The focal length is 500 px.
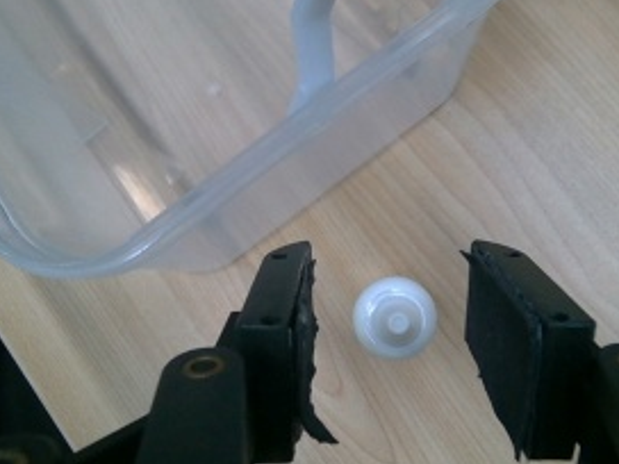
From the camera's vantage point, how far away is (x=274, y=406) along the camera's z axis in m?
0.076

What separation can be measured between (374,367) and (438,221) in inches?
2.87

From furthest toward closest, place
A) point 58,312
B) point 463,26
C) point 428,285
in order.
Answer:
point 58,312 > point 428,285 > point 463,26

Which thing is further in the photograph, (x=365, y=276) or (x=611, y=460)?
(x=365, y=276)

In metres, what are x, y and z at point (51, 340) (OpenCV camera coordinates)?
(-0.123, 0.052, 0.245)

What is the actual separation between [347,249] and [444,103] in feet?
0.273

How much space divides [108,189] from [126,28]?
0.082 m

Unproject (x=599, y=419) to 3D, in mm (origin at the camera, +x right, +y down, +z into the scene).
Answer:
(40, 26, 63)

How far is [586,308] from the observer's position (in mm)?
212

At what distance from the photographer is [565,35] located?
0.228 m

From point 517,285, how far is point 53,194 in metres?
0.238

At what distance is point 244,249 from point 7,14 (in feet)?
0.576

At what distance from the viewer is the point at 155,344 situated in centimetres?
23.8

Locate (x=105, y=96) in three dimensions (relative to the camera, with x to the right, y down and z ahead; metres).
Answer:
(-0.100, -0.067, 0.255)

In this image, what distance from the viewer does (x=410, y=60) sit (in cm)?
13.6

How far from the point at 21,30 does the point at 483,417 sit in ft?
0.970

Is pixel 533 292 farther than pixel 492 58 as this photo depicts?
No

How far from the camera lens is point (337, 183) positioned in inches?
9.22

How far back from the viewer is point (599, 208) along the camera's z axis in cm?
21.6

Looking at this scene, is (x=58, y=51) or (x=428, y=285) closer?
(x=428, y=285)

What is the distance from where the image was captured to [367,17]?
0.240 meters

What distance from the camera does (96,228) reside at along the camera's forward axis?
248mm

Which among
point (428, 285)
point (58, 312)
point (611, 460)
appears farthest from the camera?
point (58, 312)
